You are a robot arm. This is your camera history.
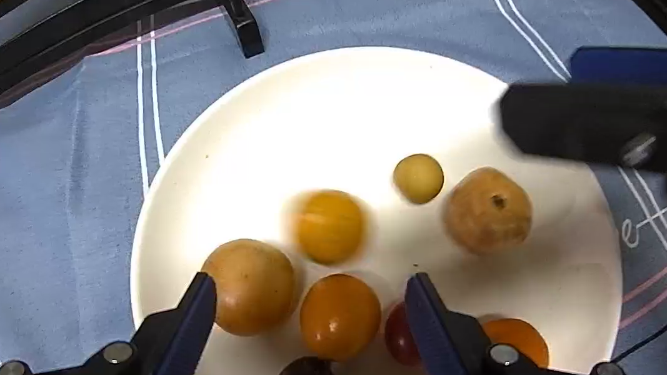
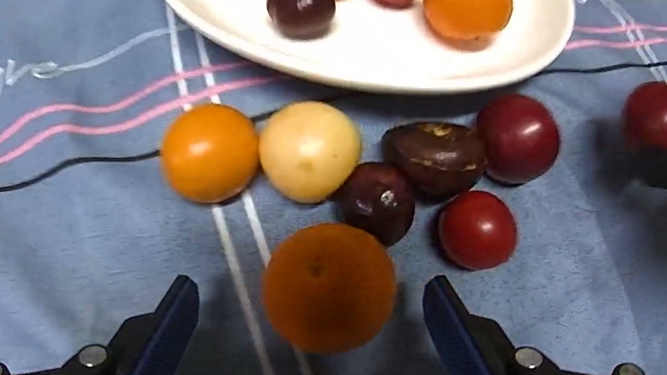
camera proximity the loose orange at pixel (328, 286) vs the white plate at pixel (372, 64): the loose orange
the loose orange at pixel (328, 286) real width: 4.4 centimeters
